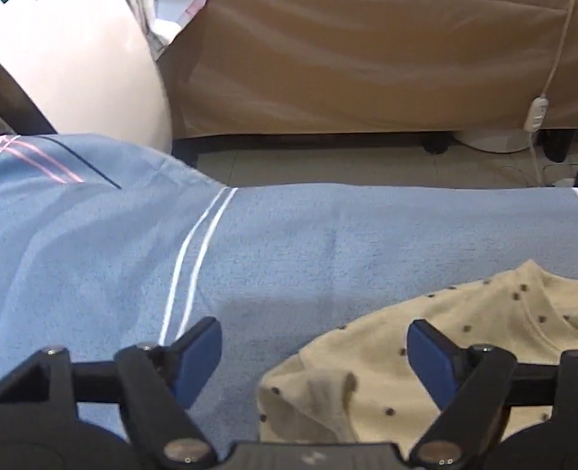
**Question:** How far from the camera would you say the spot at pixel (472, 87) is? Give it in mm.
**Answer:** Around 897 mm.

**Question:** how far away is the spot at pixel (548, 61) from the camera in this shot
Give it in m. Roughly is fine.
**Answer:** It's about 0.80 m away.

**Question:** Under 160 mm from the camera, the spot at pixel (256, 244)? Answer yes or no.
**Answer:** no

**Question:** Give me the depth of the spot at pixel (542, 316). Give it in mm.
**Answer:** About 218 mm from the camera.

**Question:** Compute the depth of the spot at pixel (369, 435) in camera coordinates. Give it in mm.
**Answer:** It's roughly 203 mm from the lens.

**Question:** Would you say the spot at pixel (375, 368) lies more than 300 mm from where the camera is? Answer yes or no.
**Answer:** no

